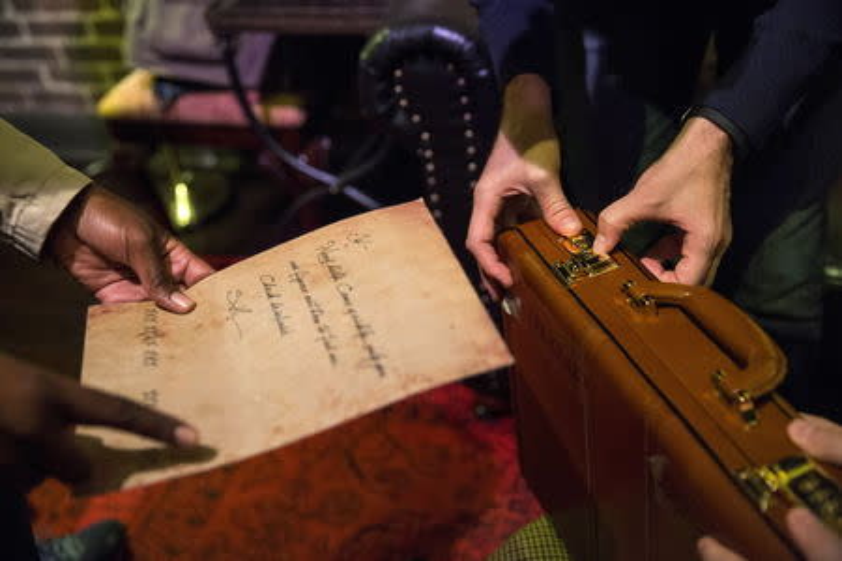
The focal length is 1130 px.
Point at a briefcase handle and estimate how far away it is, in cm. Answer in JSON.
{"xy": [726, 335], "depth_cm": 72.7}
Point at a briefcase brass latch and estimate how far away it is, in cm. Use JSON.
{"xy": [580, 260], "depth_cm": 83.1}
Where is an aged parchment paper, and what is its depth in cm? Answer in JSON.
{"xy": [289, 343], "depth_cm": 77.8}
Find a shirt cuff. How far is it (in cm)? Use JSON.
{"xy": [43, 210], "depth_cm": 88.9}
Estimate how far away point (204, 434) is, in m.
0.72
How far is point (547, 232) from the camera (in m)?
0.88
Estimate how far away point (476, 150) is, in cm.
116.9
